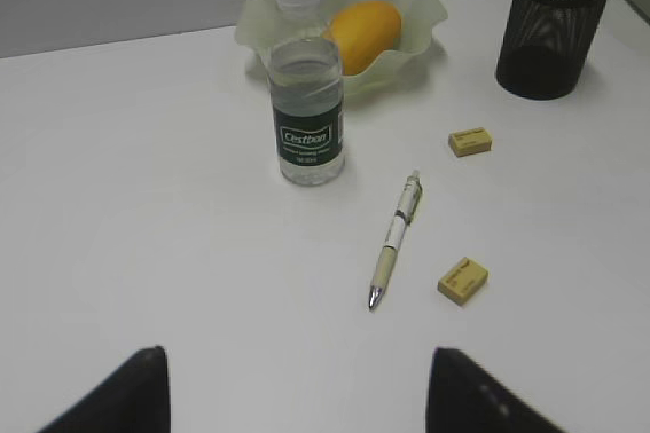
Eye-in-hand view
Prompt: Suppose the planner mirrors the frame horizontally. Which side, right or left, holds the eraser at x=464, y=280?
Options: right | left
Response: left

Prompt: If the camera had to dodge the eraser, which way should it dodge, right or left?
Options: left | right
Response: left

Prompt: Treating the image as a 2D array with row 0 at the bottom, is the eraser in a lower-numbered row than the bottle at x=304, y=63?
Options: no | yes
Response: yes

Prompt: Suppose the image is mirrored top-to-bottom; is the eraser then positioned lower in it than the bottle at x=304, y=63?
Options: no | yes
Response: no

